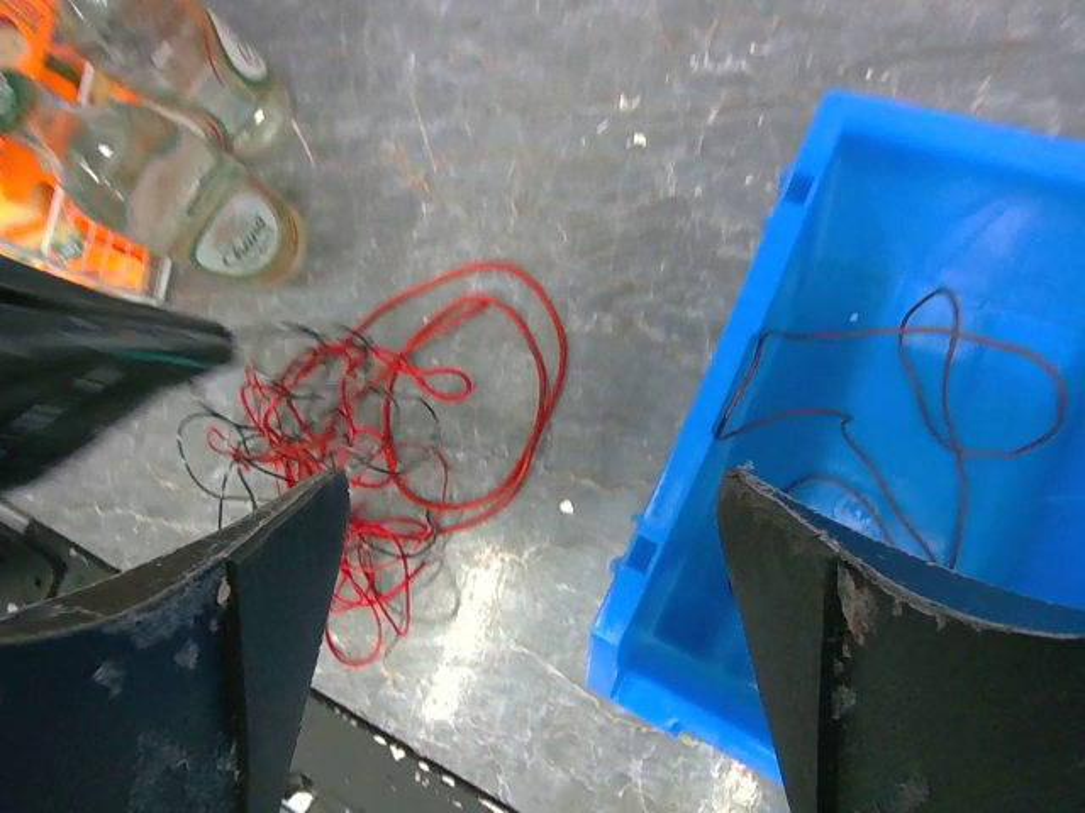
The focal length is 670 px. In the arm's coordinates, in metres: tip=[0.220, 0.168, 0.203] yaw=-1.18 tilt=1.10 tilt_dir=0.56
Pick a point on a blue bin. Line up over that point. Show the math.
Blue bin: pixel (906, 204)
Spot straight below the gripper: (652, 511)
Offset right in the picture ≈ 0.110 m
Offset up in the picture ≈ 0.107 m
Picture right, in the arm's axes = (cos(yaw), sin(yaw)) = (cos(-1.18), sin(-1.18)) = (0.381, -0.925)
Picture up, in the arm's axes = (-sin(yaw), cos(yaw)) = (0.925, 0.381)
Move = offset right × picture right + offset up × picture up = 0.110 × (0.381, -0.925) + 0.107 × (0.925, 0.381) = (0.141, -0.061) m
Target = tip + move = (0.220, 0.168) + (0.141, -0.061) = (0.361, 0.107) m
Distance to move = √(0.141² + (-0.061)²) = 0.154 m
Already lined up (within 0.02 m)? 0.154 ≥ 0.02, so no
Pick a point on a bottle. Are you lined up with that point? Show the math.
Bottle: pixel (141, 173)
Spot straight below the gripper: (652, 511)
Offset right in the picture ≈ -0.215 m
Offset up in the picture ≈ 0.158 m
Picture right, in the arm's axes = (cos(yaw), sin(yaw)) = (cos(-1.18), sin(-1.18)) = (0.381, -0.925)
Picture up, in the arm's axes = (-sin(yaw), cos(yaw)) = (0.925, 0.381)
Move = offset right × picture right + offset up × picture up = -0.215 × (0.381, -0.925) + 0.158 × (0.925, 0.381) = (0.064, 0.259) m
Target = tip + move = (0.220, 0.168) + (0.064, 0.259) = (0.284, 0.427) m
Distance to move = √(0.064² + 0.259²) = 0.267 m
Lined up (within 0.02 m)? 0.267 ≥ 0.02, so no
